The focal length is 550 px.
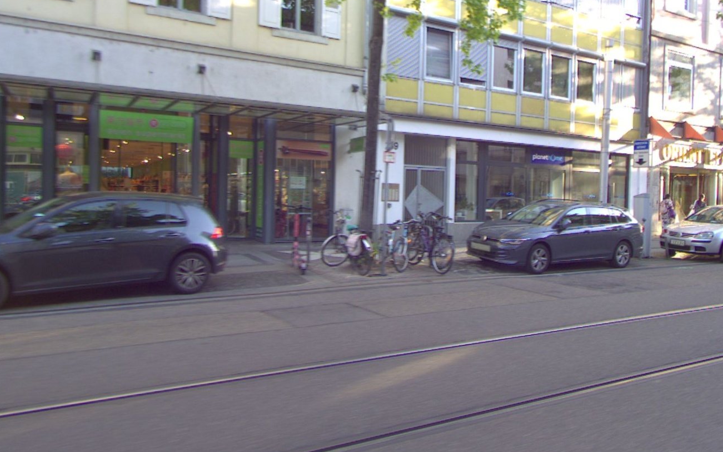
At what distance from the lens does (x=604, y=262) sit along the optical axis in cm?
1283

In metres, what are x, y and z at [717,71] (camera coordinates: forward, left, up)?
(23.53, -15.72, 6.57)

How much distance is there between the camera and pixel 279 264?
1068cm

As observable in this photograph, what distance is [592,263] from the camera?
1257 cm

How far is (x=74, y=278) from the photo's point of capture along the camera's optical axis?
297 inches

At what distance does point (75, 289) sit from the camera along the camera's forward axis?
8172 millimetres

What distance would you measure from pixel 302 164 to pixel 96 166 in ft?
18.6

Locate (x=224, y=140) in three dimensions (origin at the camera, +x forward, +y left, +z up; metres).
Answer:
(14.09, 3.54, 2.12)

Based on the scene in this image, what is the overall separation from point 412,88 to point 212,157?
5941 mm

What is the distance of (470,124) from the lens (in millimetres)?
16556

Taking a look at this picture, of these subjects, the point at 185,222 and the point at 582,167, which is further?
the point at 582,167

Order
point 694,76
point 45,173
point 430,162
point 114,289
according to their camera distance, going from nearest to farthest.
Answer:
point 114,289, point 45,173, point 430,162, point 694,76

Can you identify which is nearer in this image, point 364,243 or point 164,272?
point 164,272

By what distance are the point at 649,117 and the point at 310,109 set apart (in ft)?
50.4

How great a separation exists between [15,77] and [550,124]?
1551 cm

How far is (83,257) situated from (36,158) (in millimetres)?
6057

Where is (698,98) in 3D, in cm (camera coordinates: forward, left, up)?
(2293, -1447, 527)

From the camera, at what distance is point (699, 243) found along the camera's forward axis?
14.3m

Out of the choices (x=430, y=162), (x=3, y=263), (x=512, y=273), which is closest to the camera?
(x=3, y=263)

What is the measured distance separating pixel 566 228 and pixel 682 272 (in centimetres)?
237

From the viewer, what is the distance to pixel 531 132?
702 inches

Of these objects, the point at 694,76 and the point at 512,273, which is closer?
the point at 512,273

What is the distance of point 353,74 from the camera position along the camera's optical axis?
14.8 metres
